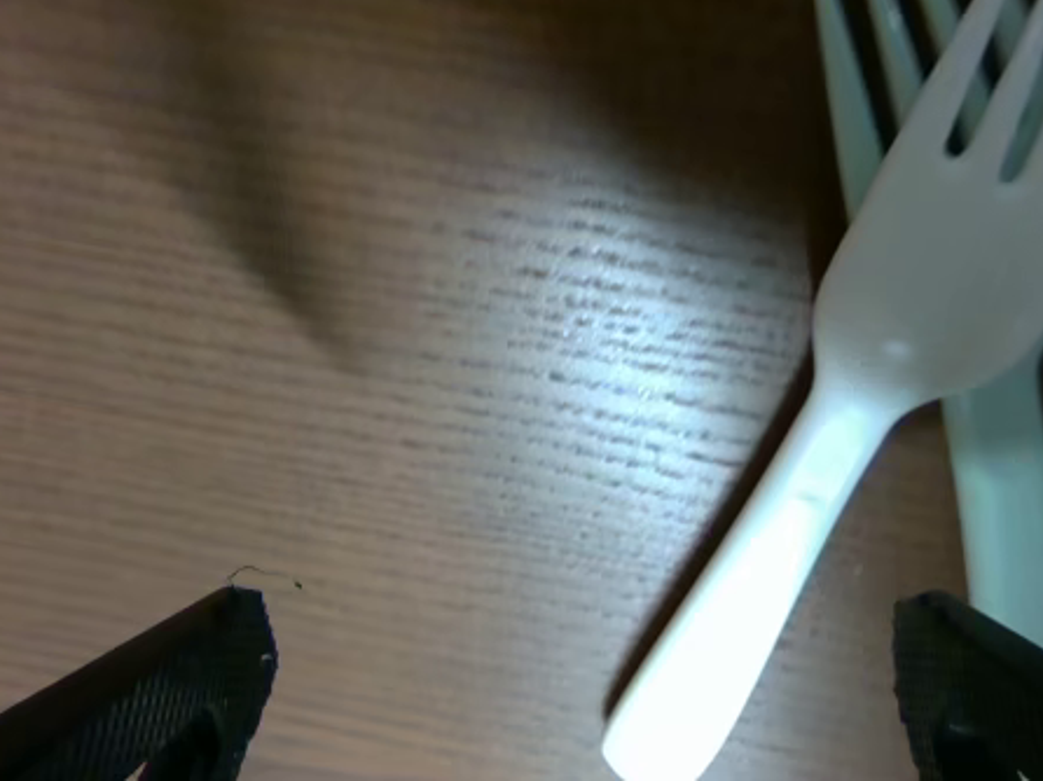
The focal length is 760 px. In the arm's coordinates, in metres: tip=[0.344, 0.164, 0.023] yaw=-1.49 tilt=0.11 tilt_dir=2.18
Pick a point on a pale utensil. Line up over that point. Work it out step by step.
Pale utensil: pixel (966, 246)
Going straight down, the gripper lands at: (585, 467)
Error right in the image ≈ 0.043 m
Error up in the image ≈ 0.046 m
Image right, in the arm's axes = (cos(yaw), sin(yaw)) = (cos(-1.49), sin(-1.49)) = (0.081, -0.997)
Image up, in the arm's axes = (-sin(yaw), cos(yaw)) = (0.997, 0.081)
Move = error right · image right + error up · image up = 0.043 · (0.081, -0.997) + 0.046 · (0.997, 0.081) = (0.049, -0.039) m
New position = tip + move = (0.344, 0.164) + (0.049, -0.039) = (0.393, 0.125) m
Distance to move = √(0.049² + (-0.039)²) = 0.063 m
Lined up before the move (within 0.02 m)? 0.063 ≥ 0.02, so no
